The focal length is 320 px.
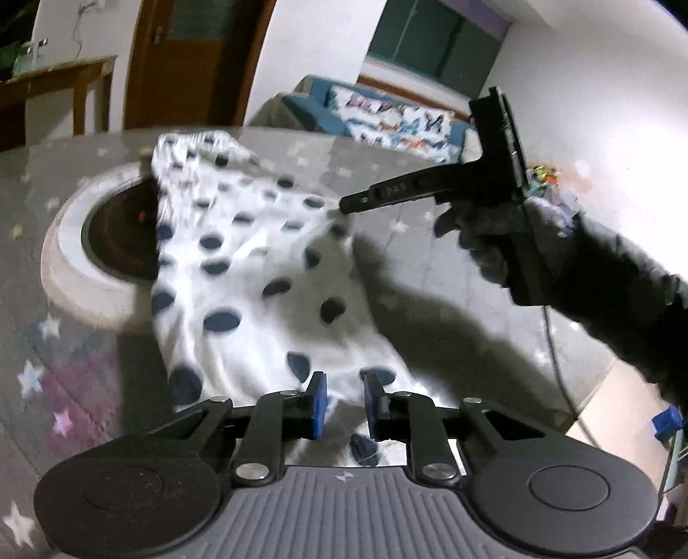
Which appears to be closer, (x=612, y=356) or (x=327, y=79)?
(x=612, y=356)

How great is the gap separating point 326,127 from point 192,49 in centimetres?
133.8

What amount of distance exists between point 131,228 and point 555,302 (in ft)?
1.288

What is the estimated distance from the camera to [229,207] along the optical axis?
305mm

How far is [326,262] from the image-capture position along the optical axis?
26.4cm

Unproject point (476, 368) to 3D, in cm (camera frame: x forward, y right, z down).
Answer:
(24.4, 10.7, 5.3)

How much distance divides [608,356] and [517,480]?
1.438 ft

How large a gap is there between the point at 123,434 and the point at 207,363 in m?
0.063

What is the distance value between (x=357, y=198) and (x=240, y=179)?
0.555 feet

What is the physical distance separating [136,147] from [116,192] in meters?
0.175

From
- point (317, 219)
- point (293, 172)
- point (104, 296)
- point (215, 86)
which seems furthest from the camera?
point (215, 86)

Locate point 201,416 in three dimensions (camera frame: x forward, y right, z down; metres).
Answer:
(0.085, -0.043, 0.034)

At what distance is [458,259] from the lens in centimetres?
37.5

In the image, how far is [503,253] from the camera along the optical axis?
24.3 cm

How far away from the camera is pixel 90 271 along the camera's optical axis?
198 millimetres

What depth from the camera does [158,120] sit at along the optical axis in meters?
1.741

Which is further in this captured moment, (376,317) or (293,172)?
(293,172)

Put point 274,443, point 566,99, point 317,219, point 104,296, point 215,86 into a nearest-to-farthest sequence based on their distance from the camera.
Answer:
1. point 274,443
2. point 104,296
3. point 317,219
4. point 215,86
5. point 566,99

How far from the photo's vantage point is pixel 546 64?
7.268 feet

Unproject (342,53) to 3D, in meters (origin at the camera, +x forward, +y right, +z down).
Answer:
(1.782, -0.030, -1.793)

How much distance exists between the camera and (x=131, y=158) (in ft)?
1.158

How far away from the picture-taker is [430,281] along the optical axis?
1.045 ft

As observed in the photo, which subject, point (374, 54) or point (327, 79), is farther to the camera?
point (374, 54)
